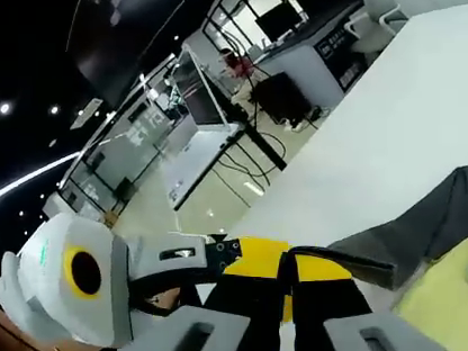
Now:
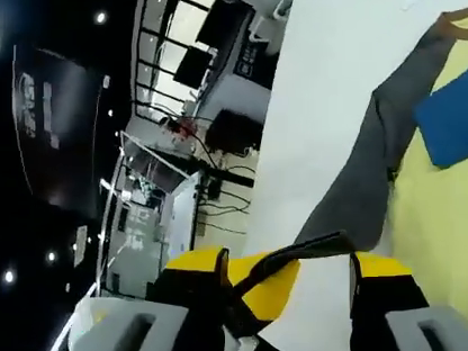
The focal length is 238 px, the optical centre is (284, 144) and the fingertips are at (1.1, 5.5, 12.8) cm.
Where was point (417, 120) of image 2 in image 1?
out of view
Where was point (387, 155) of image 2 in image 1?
[437, 237]
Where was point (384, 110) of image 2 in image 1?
[456, 192]
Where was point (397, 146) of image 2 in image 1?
[450, 236]
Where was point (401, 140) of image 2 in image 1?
[456, 232]
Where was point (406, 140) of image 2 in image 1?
[461, 236]
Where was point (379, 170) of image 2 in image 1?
[420, 245]
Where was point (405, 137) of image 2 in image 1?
[461, 233]
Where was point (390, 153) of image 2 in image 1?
[441, 238]
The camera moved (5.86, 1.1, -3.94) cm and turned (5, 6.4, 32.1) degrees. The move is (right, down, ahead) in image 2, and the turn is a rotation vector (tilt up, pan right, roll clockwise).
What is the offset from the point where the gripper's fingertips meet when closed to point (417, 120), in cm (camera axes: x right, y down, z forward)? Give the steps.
Match in image 1: out of view, so can't triangulate
Depth: about 24.4 cm
Right of the camera: about 15.5 cm
Down from the camera: about -2.8 cm
Offset = (right, down, depth) - fingertips = (15.5, -2.8, 24.4) - (1.1, 5.5, 12.8) = (14.4, -8.3, 11.6) cm
Between the fingers? no
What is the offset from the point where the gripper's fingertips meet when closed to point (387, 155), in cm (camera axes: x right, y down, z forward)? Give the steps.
Match in image 1: (437, 237)
Lens distortion: too large to triangulate
Depth: about 26.3 cm
Right of the camera: about 12.2 cm
Down from the camera: about 1.3 cm
Offset = (right, down, depth) - fingertips = (12.2, 1.3, 26.3) - (1.1, 5.5, 12.8) = (11.1, -4.2, 13.5) cm
Between the fingers? no
